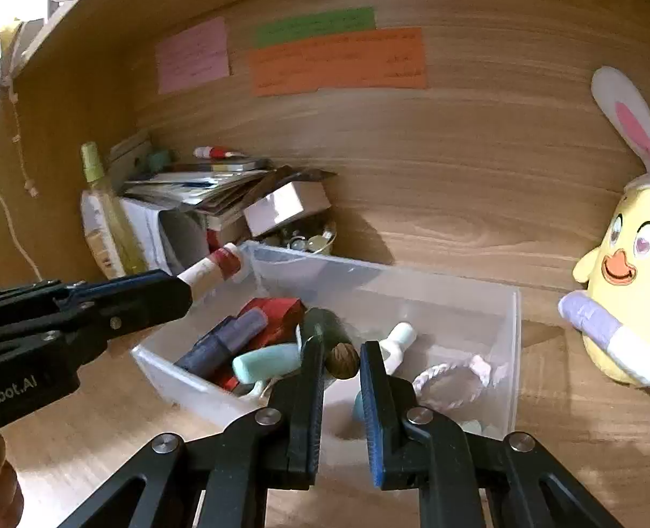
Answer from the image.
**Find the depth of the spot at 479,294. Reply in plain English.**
I'd estimate 24.1 cm.

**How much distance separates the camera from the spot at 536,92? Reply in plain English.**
It's about 23.4 cm away.

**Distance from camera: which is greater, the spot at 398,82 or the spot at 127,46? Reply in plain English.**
The spot at 127,46 is more distant.

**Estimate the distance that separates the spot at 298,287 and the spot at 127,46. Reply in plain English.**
I get 46.5 cm.

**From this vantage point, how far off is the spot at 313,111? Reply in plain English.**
34.8 cm, roughly.

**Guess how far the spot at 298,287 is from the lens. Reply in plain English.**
The camera is 32.8 cm from the spot at 298,287.

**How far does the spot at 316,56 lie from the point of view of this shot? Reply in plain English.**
That's 31.0 cm.

